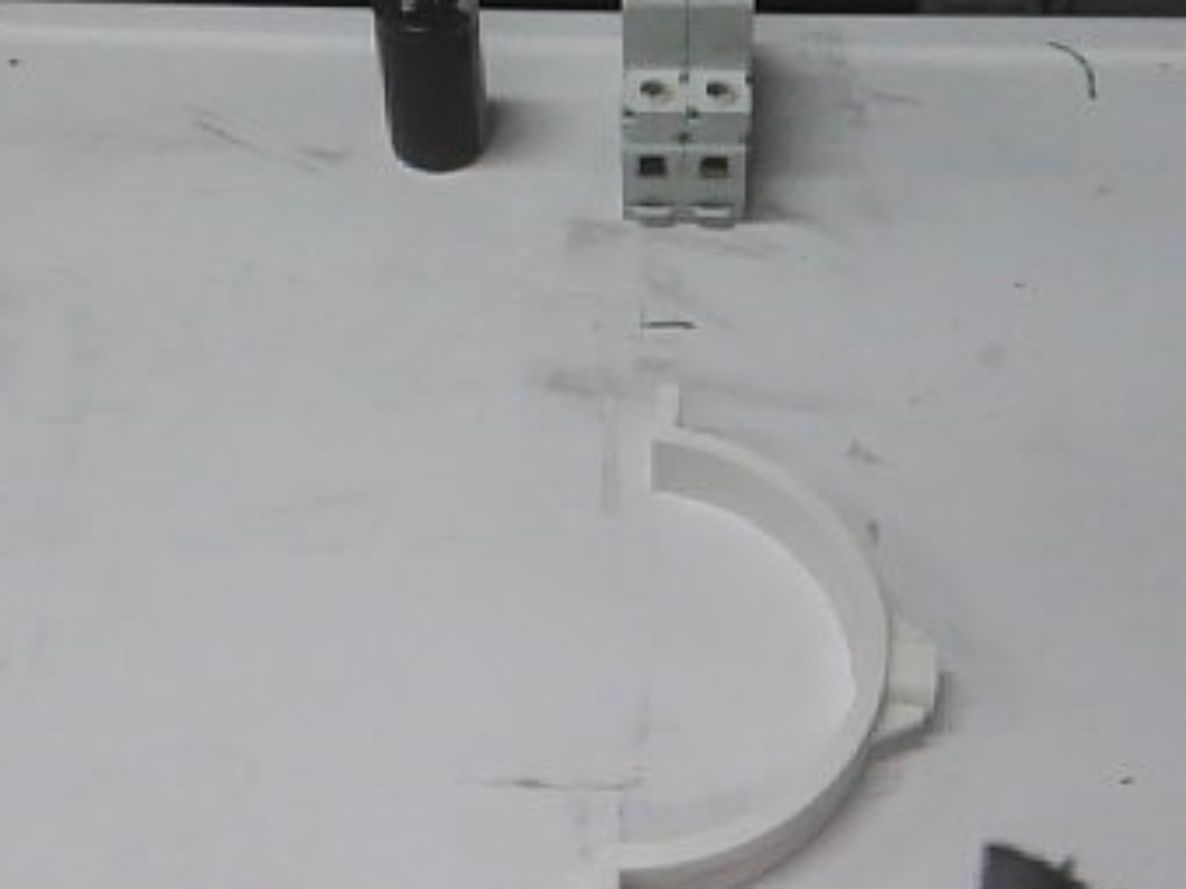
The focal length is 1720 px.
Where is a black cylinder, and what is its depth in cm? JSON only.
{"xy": [425, 5], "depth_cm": 47.6}
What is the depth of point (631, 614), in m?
0.424
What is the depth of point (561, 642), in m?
0.419
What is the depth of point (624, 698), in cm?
41.0
